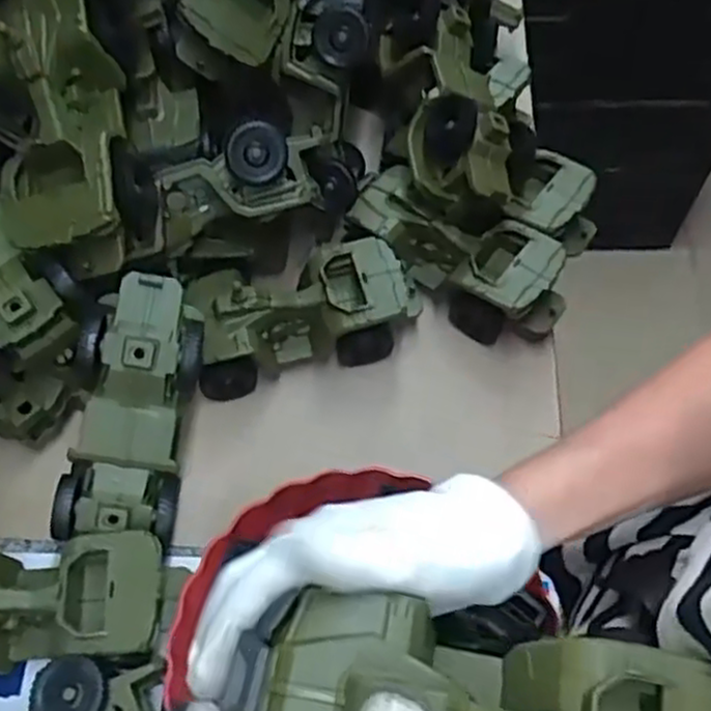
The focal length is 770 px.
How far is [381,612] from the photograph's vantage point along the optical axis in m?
0.28

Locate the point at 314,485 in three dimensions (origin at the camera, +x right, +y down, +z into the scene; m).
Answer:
(-0.029, 0.091, 0.529)

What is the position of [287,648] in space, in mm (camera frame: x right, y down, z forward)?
(-25, 106, 273)

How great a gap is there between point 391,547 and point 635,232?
4.403ft

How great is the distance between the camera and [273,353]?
604mm

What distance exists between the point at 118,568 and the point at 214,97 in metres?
0.41

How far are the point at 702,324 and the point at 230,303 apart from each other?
1.36 m

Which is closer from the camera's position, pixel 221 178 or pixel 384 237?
pixel 221 178

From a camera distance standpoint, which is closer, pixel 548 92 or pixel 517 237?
pixel 517 237

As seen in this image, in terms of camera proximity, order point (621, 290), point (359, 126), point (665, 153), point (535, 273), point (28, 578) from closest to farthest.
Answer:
1. point (28, 578)
2. point (535, 273)
3. point (359, 126)
4. point (665, 153)
5. point (621, 290)

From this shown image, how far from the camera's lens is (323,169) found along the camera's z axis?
0.62 metres

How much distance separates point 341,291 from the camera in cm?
61.9

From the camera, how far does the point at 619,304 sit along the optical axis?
164.5cm

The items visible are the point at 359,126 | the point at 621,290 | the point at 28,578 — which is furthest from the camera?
the point at 621,290

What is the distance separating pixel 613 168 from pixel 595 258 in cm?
24.3

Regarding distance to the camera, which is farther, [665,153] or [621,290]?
[621,290]

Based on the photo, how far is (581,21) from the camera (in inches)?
42.99

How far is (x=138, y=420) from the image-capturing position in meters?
0.52

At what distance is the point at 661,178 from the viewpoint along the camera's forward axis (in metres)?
1.39

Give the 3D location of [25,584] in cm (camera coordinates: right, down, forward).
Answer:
(-22.8, 15.8, 51.7)

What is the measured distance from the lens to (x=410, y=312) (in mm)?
612

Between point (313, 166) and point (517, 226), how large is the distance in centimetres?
16.8

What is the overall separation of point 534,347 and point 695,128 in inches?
34.73
